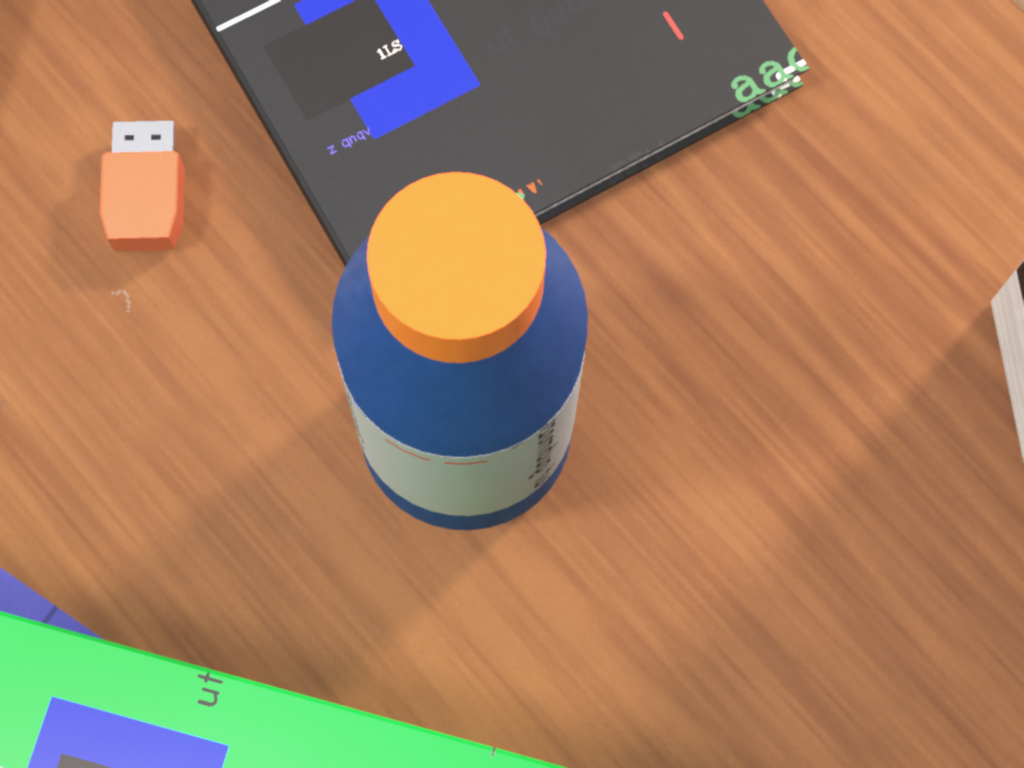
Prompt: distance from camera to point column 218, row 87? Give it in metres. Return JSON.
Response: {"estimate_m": 0.432}

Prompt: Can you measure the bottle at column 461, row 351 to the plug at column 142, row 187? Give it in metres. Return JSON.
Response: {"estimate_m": 0.136}

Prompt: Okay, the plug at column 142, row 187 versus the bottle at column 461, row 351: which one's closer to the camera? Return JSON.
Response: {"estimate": "bottle"}

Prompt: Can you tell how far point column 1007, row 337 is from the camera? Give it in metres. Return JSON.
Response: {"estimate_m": 0.408}

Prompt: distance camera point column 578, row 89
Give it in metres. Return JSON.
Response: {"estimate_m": 0.423}

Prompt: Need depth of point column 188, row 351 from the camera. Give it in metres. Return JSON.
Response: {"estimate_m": 0.413}

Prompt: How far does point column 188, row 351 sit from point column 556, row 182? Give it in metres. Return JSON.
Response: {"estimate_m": 0.092}

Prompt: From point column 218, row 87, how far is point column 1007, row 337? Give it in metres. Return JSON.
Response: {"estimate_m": 0.193}

